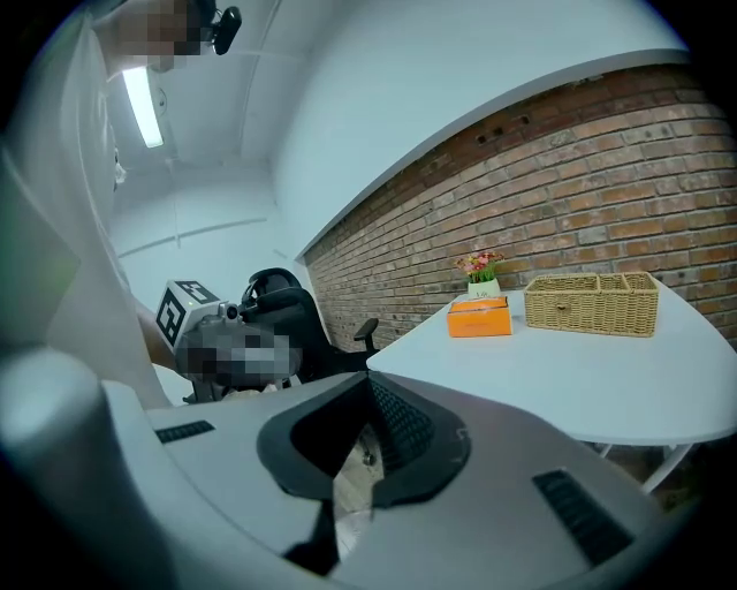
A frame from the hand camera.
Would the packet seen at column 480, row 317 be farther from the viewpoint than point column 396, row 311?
No
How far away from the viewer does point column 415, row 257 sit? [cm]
95.4
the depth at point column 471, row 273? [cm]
58.8
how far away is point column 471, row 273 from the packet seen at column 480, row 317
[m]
0.271
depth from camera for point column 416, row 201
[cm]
83.1
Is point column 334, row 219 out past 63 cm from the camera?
Yes
